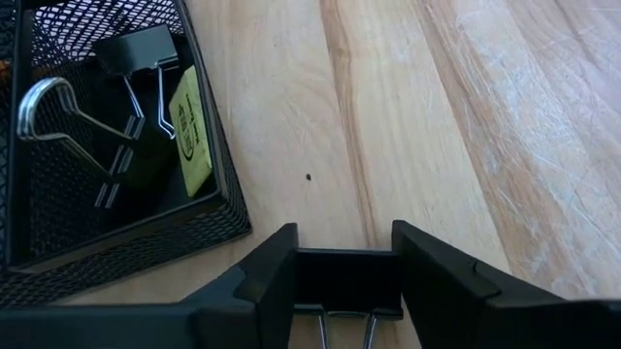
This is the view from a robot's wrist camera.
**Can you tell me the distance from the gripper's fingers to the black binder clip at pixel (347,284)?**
19 millimeters

